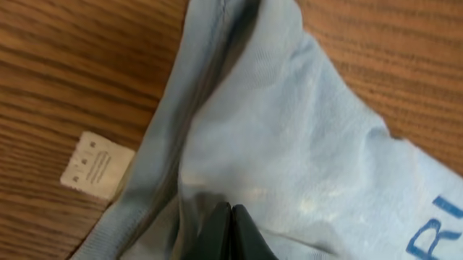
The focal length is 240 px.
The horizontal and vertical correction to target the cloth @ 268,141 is 17 mm to the right and 20 mm up.
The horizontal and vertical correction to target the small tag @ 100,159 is 59 mm to the left and 14 mm up.
